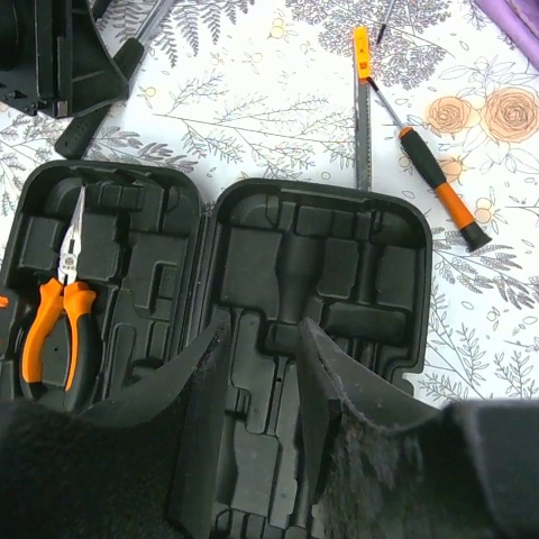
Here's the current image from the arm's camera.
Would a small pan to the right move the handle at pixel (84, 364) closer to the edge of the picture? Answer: yes
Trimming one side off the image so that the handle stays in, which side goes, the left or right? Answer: right
